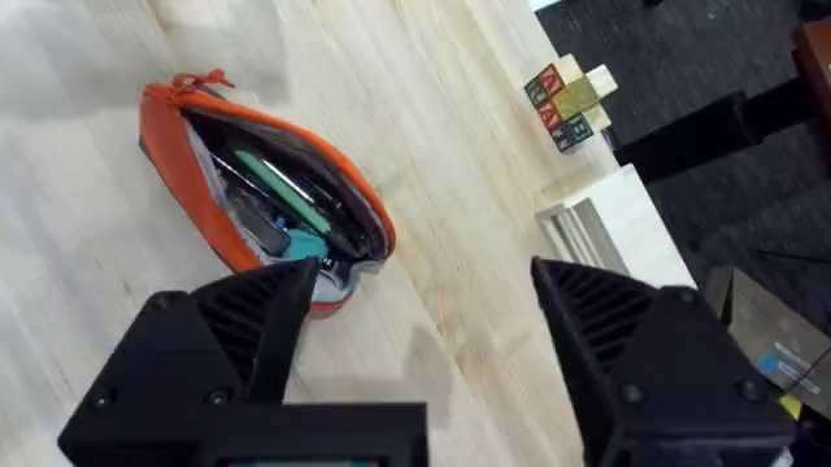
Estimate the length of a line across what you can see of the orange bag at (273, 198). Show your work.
Physical size ~ 21.3 cm
Edge pixels: (155, 83), (357, 279)
Apparent size = sqrt((357 - 155)**2 + (279 - 83)**2) = 281 px
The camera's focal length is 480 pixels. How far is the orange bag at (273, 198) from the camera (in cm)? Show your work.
Distance = focal length * physical size / apparent size = 480 * 21.3 / 281 = 36.4 cm
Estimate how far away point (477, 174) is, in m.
0.52
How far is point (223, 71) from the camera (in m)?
0.44
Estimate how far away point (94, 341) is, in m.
0.36
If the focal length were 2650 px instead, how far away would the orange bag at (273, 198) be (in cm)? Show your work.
Distance = focal length * physical size / apparent size = 2650 * 21.3 / 281 = 200.9 cm
